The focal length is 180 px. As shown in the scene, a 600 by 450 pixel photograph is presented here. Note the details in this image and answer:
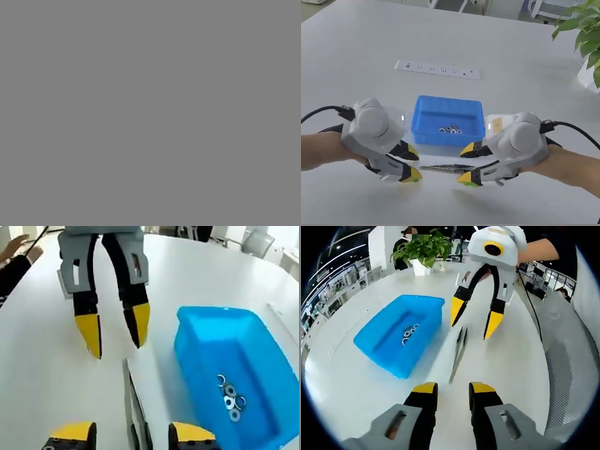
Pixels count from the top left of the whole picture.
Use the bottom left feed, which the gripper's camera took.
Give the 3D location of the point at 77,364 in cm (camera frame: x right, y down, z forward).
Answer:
(-7.9, 3.0, 18.1)

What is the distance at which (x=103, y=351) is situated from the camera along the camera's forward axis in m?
0.199

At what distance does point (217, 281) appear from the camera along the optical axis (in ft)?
1.256

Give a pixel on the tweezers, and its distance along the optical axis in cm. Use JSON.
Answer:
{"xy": [138, 415], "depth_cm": 15.3}

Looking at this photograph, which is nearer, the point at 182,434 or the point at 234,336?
the point at 182,434

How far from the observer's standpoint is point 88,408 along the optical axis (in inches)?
5.87

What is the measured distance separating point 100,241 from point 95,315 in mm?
454

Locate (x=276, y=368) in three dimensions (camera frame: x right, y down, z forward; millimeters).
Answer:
(156, 35, 171)

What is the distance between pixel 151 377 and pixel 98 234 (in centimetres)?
15.9

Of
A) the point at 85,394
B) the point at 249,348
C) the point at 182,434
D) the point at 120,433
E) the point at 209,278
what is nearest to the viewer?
the point at 182,434

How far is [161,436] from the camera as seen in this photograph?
14.2 cm

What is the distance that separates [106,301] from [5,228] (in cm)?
331.9

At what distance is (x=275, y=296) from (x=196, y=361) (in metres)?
0.443

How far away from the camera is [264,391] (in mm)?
181

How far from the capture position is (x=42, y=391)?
15.1cm

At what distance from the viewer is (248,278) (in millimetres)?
448

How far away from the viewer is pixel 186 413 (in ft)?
0.525

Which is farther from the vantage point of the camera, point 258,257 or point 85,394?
point 258,257
